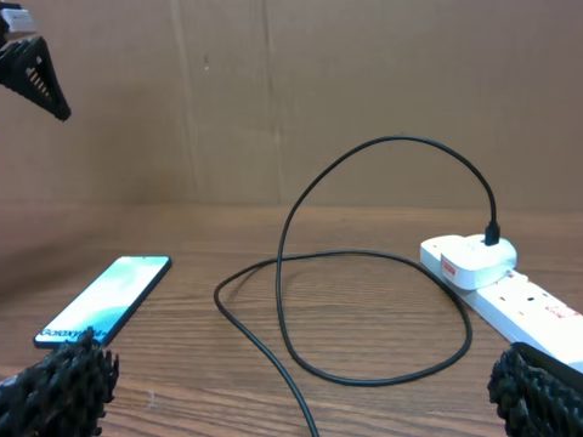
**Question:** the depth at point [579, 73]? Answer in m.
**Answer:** Close to 0.487 m.

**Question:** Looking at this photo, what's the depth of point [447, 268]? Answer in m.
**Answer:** Estimated at 0.387 m.

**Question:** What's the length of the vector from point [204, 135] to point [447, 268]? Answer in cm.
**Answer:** Estimated: 43.1 cm.

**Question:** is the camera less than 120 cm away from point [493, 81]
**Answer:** Yes.

